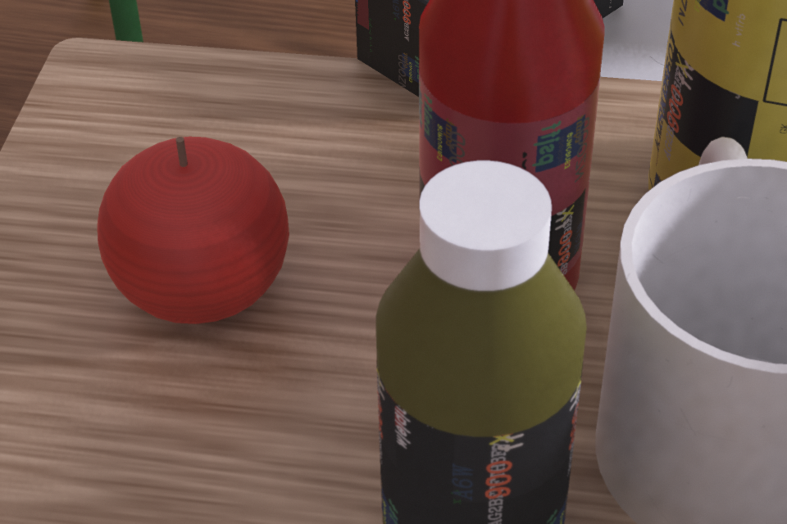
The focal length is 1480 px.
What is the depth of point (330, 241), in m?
0.514
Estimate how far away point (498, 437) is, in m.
0.356
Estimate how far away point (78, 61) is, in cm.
58.9
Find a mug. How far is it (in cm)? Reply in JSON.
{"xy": [684, 391], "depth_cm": 37.9}
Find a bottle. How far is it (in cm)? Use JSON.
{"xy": [479, 359], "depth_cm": 34.3}
